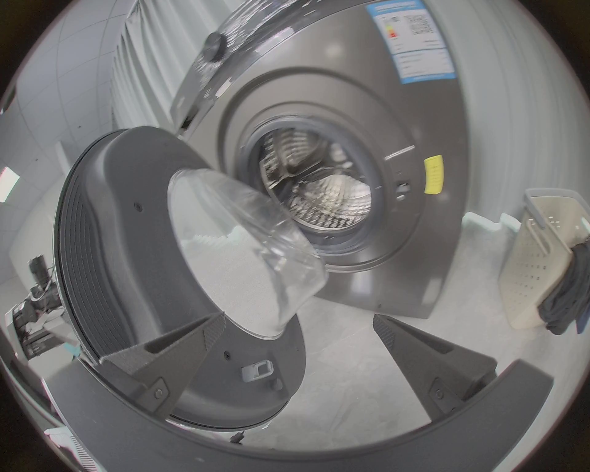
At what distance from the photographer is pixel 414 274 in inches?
11.49

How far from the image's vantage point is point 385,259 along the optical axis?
31.0 cm

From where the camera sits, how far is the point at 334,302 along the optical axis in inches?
23.51

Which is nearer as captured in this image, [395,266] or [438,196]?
[438,196]

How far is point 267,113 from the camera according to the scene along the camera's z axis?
0.743 feet

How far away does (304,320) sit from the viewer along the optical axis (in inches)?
23.27

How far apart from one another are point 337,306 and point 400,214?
0.463 meters

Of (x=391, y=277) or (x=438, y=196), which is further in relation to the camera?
(x=391, y=277)

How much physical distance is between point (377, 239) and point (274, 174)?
493 mm

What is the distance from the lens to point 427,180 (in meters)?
0.174

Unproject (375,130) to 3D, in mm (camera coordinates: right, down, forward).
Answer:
(105, -138, 174)

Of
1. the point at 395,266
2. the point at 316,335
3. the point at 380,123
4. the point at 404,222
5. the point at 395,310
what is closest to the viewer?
the point at 380,123

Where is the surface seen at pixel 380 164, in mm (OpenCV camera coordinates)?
(122, -103, 203)

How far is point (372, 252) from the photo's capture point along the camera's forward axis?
1.041 feet

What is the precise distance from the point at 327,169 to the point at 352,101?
15.84 inches

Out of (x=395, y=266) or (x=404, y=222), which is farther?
(x=395, y=266)

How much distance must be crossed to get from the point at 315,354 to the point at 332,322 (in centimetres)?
13.1

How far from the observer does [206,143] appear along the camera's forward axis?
0.331 metres

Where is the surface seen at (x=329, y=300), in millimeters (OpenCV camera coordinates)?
(138, 259, 608)

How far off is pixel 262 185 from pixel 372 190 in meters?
0.291

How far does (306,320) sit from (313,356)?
0.475 ft

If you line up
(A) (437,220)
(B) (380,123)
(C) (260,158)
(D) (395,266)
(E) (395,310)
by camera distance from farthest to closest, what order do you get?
(E) (395,310) → (C) (260,158) → (D) (395,266) → (A) (437,220) → (B) (380,123)

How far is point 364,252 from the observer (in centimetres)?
32.9
